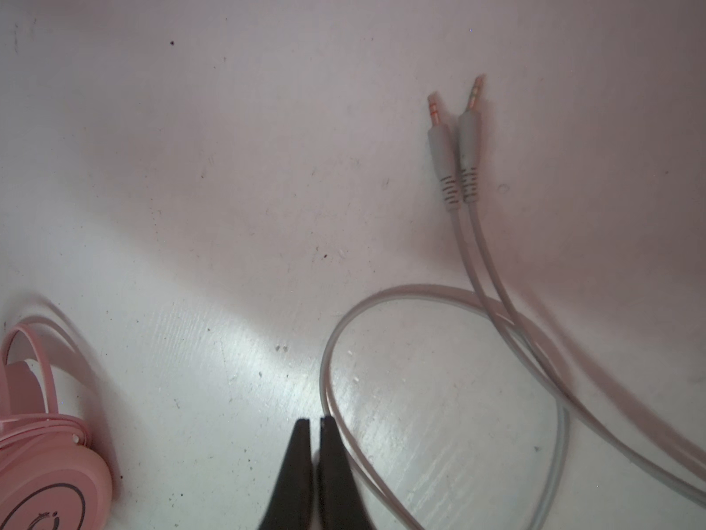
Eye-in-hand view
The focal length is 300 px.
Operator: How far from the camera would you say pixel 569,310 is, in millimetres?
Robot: That's 132 mm.
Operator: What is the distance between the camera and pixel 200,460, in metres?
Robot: I'd estimate 0.206 m.
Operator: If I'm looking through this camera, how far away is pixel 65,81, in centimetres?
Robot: About 20.4 cm from the camera.
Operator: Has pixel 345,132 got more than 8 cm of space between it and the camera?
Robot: Yes.
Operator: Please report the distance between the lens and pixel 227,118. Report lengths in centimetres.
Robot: Roughly 16.7 cm.
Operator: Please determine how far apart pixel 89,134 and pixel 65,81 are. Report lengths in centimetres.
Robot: Just about 4.6 cm.
